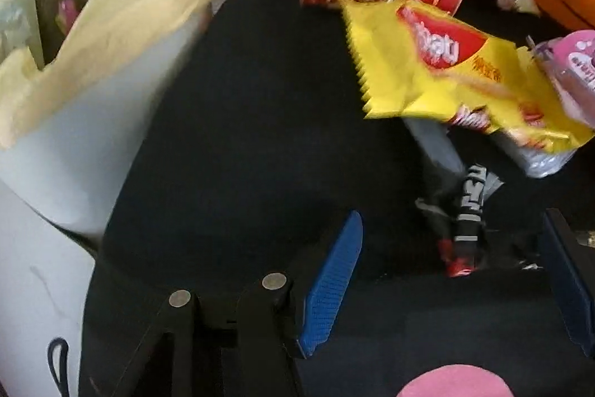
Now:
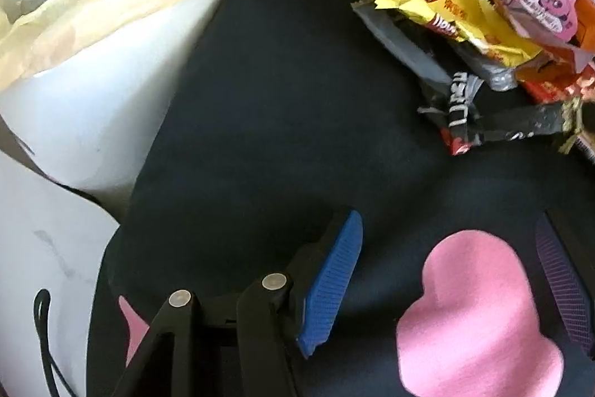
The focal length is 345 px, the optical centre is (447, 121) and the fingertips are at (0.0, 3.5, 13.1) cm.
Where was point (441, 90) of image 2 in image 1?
[451, 183]
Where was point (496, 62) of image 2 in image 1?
[536, 149]
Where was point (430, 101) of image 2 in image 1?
[433, 194]
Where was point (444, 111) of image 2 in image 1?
[449, 214]
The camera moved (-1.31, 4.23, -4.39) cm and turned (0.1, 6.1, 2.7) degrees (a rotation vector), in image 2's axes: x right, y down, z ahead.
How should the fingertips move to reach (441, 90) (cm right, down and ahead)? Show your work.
Match in image 1: (451, 183)
Lens distortion: small
With the camera's turn undone = (451, 183) rotated by (-0.1, -6.1, -2.7) degrees = (417, 184)
Shift in y = 184 - 90 = 94 px
Pixels from centre = 184 - 121 = 63 px
Depth = (focal length × move down - pixels from centre × move ahead) / shift = (345 × 4.23 - 63 × (-4.39)) / 94 = (1459.35 - (-276.57)) / 94 = 1735.92 / 94 = 18.5 cm
Right of the camera = (x - centre x) × depth / focal length = (441 - 447) × 18.5 / 345 = -0.3 cm
Down from the camera = (y - centre y) × depth / focal length = (90 - 121) × 18.5 / 345 = -1.7 cm
From the fingertips = (right, down, depth) - fingertips = (-0.3, -1.7, 18.5) - (0.0, 3.5, 13.1) = (-0.3, -5.2, 5.4) cm
If I closed now, would that point be between the fingertips? no
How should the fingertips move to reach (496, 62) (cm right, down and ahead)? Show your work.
Match in image 1: (536, 149)
Lens distortion: small
With the camera's turn undone = (536, 149) rotated by (-0.1, -6.1, -2.7) degrees = (499, 146)
Shift in y = 146 - 62 = 84 px
Pixels from centre = 146 - 121 = 25 px
Depth = (focal length × move down - pixels from centre × move ahead) / shift = (345 × 4.23 - 25 × (-4.39)) / 84 = (1459.35 - (-109.75)) / 84 = 1569.1 / 84 = 18.7 cm
Right of the camera = (x - centre x) × depth / focal length = (496 - 447) × 18.7 / 345 = 2.7 cm
Down from the camera = (y - centre y) × depth / focal length = (62 - 121) × 18.7 / 345 = -3.2 cm
From the fingertips = (right, down, depth) - fingertips = (2.7, -3.2, 18.7) - (0.0, 3.5, 13.1) = (2.7, -6.7, 5.6) cm
If I closed now, would that point be between the fingertips? no
